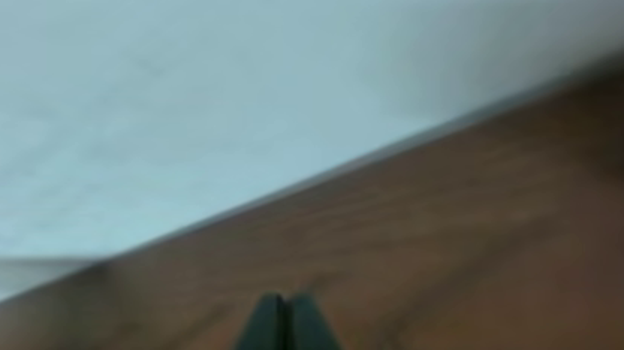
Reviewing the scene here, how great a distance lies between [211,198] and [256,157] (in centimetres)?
6.3

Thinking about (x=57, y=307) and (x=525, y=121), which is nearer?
(x=525, y=121)

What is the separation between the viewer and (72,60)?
0.216m

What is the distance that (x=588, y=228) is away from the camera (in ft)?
0.718

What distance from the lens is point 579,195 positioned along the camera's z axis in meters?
0.225

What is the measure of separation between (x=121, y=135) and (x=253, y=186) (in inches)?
3.85

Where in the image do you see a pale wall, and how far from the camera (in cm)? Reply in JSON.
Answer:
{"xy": [178, 33], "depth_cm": 20.6}

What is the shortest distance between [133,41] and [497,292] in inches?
7.94

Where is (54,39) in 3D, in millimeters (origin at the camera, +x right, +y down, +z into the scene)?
(-113, -60, 203)

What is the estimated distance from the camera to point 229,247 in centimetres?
35.0

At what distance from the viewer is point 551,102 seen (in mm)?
243

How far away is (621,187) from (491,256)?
62 mm

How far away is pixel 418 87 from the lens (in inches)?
10.02

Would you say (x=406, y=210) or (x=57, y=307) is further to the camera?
(x=57, y=307)

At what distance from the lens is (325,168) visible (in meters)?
0.317

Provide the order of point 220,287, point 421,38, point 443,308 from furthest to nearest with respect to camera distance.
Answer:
point 220,287 > point 443,308 > point 421,38

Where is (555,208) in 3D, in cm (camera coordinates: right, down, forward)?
(11.1, 1.5, 22.9)

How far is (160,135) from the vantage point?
0.902ft
